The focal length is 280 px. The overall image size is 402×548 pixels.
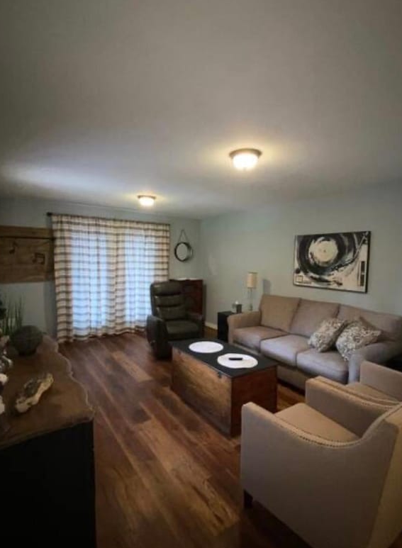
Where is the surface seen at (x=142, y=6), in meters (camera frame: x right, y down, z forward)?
(-0.20, -0.94, 1.03)

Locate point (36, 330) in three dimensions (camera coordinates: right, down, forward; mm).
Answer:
(-1009, 347, 1749)

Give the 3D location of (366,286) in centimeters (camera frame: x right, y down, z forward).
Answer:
(200, 16, 334)

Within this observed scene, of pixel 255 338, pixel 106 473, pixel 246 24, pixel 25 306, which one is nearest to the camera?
pixel 246 24

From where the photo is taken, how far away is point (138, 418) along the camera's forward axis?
2.51m

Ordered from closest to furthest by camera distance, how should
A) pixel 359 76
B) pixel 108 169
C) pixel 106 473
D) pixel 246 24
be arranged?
1. pixel 246 24
2. pixel 359 76
3. pixel 106 473
4. pixel 108 169

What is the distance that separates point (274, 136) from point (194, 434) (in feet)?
7.83

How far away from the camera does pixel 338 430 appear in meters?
1.59

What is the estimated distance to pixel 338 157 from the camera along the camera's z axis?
2394mm

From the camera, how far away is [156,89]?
1.52 metres

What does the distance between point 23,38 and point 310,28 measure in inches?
45.0

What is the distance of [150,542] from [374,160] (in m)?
3.15

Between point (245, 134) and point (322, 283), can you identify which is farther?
point (322, 283)

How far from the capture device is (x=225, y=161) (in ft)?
8.40

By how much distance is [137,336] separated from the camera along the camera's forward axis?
16.6 ft

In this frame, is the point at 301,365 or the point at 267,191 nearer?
the point at 301,365

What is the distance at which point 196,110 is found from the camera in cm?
170

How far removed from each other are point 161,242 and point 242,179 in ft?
9.16

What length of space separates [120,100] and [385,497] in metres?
2.24

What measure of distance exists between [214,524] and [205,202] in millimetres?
3781

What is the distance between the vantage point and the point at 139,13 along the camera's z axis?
3.47 ft

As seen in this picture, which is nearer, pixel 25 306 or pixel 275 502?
pixel 275 502

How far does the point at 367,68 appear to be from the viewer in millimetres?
1307
